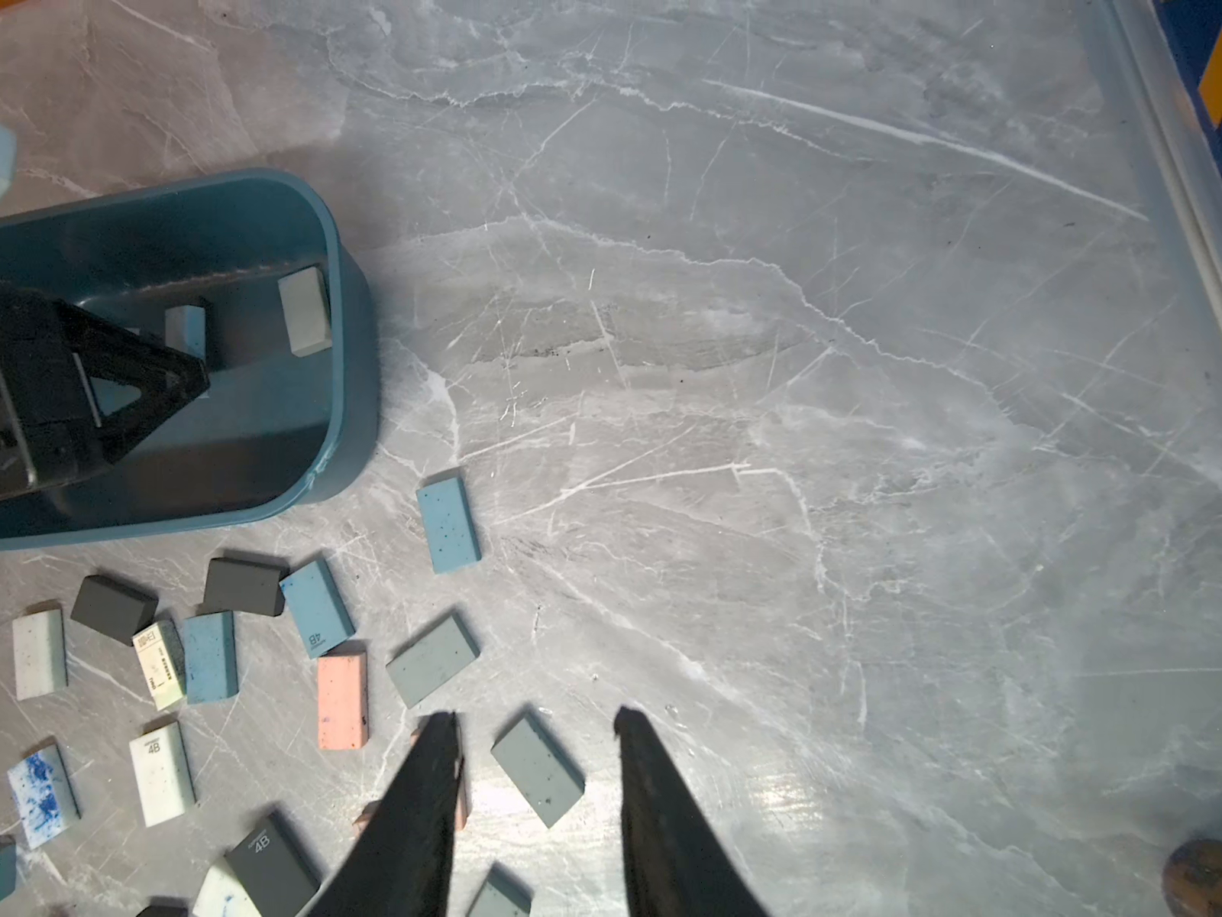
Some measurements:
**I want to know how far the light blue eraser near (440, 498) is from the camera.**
About 28.2 cm

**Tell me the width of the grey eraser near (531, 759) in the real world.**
About 2.8 cm

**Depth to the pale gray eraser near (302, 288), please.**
About 30.5 cm

